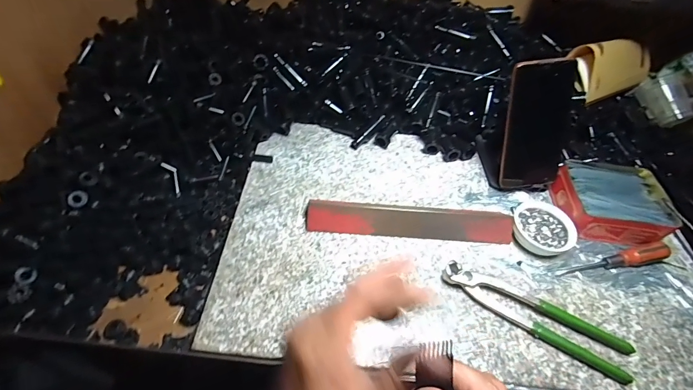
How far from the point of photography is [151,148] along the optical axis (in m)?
0.481

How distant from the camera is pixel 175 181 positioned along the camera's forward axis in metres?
0.487

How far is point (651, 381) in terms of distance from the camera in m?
0.374

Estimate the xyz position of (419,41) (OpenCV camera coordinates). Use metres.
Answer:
(0.123, -0.258, 0.590)

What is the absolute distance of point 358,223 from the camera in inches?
17.56

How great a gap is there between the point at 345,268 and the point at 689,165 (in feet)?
1.844

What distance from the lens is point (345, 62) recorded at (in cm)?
55.6

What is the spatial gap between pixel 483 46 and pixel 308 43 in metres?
0.293

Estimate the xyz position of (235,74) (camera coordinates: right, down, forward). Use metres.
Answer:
(-0.174, -0.190, 0.542)

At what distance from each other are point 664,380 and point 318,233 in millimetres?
396

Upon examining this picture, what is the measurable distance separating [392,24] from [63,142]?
1.689 ft

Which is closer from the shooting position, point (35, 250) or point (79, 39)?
point (35, 250)

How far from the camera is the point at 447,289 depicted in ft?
1.350

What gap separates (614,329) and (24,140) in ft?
2.370

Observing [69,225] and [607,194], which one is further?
[607,194]

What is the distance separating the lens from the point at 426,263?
0.432 m

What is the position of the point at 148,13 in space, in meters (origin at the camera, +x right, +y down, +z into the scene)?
(-0.353, -0.323, 0.607)

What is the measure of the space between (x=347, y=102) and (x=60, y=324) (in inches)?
17.99

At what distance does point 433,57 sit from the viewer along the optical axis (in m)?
0.577

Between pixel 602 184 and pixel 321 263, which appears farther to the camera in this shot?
pixel 602 184

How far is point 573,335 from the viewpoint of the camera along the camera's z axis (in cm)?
39.4
